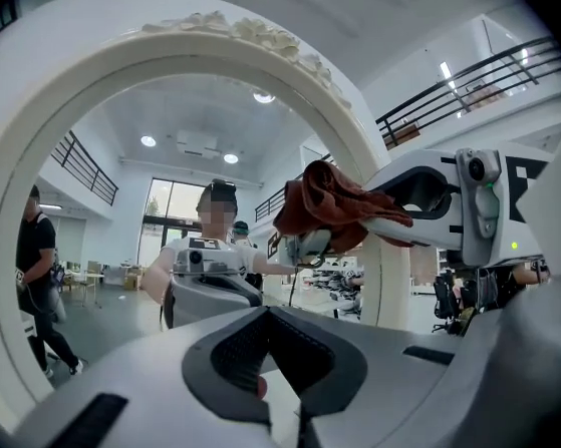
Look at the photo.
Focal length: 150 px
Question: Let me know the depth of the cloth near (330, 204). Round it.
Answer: Looking through the camera, the cloth near (330, 204) is about 12 centimetres away.

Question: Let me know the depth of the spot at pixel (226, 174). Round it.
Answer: Looking through the camera, the spot at pixel (226, 174) is about 633 centimetres away.

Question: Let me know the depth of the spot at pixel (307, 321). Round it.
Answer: Looking through the camera, the spot at pixel (307, 321) is about 8 centimetres away.

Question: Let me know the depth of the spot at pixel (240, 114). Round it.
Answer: Looking through the camera, the spot at pixel (240, 114) is about 398 centimetres away.

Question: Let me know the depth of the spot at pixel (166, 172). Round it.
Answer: Looking through the camera, the spot at pixel (166, 172) is about 523 centimetres away.

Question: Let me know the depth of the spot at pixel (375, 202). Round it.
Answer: Looking through the camera, the spot at pixel (375, 202) is about 13 centimetres away.

